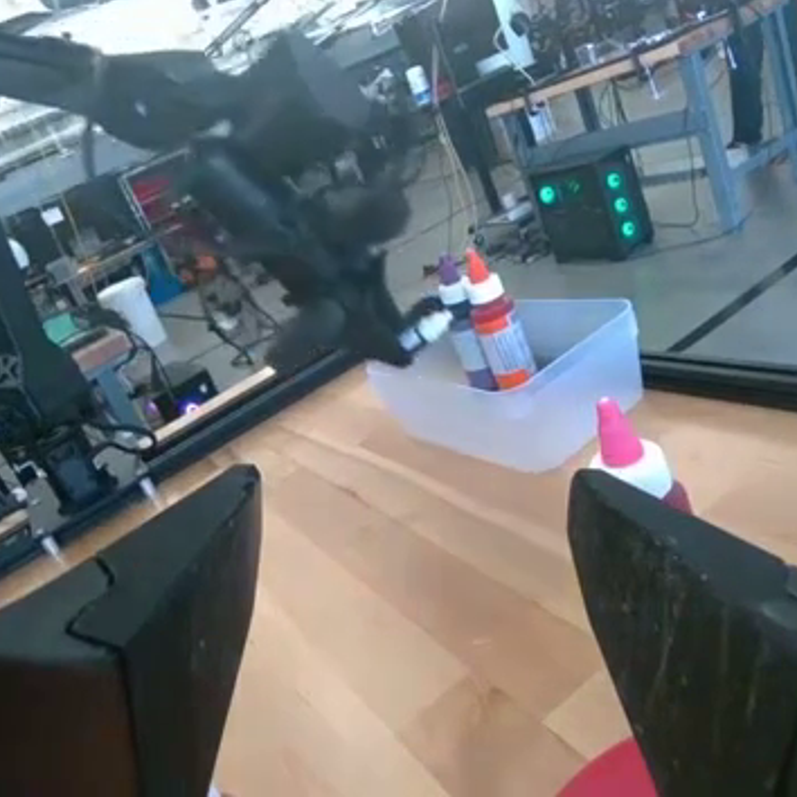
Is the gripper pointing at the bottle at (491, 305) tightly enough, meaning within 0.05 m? no
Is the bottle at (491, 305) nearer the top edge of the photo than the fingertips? yes
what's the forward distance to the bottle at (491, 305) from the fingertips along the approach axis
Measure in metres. 0.398 m
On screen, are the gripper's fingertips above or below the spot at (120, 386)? below
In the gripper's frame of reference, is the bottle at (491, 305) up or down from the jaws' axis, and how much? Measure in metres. 0.069 m down
